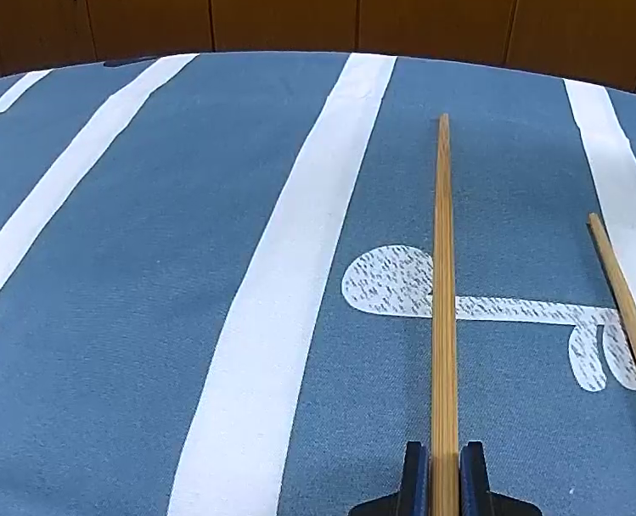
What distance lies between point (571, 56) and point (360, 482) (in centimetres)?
134.1

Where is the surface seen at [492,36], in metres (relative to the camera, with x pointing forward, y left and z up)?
(1.176, -0.402, 0.567)

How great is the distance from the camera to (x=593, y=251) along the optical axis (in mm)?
175

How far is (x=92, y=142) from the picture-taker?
25.4 centimetres

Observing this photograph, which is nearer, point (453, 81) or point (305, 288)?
point (305, 288)

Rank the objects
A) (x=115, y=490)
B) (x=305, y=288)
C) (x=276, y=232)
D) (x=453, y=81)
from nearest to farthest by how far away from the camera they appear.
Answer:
(x=115, y=490)
(x=305, y=288)
(x=276, y=232)
(x=453, y=81)

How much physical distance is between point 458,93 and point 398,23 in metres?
1.057

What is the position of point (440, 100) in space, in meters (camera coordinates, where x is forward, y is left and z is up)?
(0.261, -0.060, 0.084)

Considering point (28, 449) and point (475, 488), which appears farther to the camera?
point (28, 449)

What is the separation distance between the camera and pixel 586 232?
0.183 meters

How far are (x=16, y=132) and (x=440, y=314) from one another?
0.276m

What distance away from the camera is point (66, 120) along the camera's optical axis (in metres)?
0.278

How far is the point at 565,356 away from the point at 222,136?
0.588ft

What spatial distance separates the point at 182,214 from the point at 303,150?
0.201 feet

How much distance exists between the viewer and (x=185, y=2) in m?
1.221

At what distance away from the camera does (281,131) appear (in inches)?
9.56

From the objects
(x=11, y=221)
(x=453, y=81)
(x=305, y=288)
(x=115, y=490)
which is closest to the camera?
(x=115, y=490)

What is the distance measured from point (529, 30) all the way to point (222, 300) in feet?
4.117

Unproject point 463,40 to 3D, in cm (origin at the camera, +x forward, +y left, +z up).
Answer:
(120.0, -33.2, 55.5)

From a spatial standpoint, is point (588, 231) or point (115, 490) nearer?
point (115, 490)

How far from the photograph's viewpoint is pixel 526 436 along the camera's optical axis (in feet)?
0.407

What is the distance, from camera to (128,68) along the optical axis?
12.71 inches

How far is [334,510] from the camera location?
11.5cm
